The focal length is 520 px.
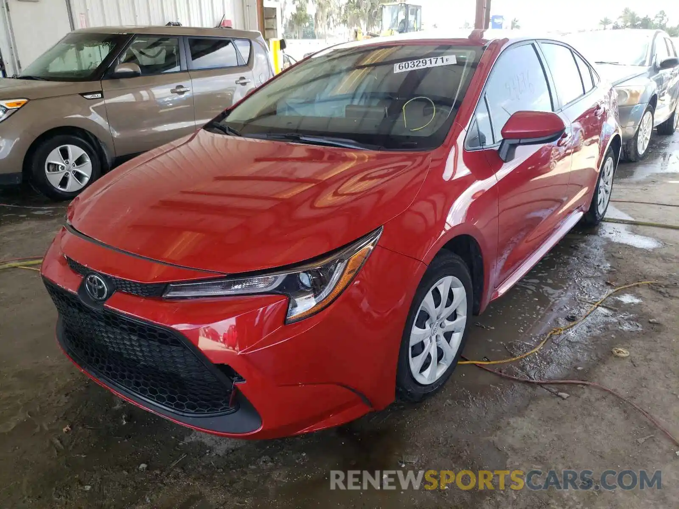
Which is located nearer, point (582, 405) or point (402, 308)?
point (402, 308)

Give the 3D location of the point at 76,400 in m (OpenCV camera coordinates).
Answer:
(-1.07, 0.59, 2.13)

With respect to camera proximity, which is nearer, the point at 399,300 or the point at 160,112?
the point at 399,300

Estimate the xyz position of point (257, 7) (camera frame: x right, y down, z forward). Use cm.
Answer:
(-155, -467, 993)

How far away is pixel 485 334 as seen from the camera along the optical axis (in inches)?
103

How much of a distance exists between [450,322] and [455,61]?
116 centimetres

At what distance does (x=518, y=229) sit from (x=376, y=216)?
1.06m

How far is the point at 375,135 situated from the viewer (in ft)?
7.07

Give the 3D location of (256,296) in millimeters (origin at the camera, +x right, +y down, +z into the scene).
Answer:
(-237, 120, 1493)

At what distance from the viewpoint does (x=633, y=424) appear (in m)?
2.00

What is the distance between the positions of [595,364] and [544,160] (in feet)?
3.26

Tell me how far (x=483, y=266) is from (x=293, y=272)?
1.01m

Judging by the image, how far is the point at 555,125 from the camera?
213 centimetres

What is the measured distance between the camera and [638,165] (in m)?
6.05

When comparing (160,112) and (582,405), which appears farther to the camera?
(160,112)

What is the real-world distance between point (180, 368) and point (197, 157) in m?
1.00

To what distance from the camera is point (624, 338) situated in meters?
2.58

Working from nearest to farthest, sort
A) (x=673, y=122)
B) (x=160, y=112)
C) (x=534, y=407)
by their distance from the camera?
1. (x=534, y=407)
2. (x=160, y=112)
3. (x=673, y=122)

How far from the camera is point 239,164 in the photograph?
2.07m

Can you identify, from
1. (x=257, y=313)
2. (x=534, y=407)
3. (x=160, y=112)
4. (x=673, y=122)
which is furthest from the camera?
(x=673, y=122)

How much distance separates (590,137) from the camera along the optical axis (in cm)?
319

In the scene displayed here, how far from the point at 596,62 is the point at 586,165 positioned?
3910 millimetres

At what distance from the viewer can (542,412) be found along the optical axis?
2.07m
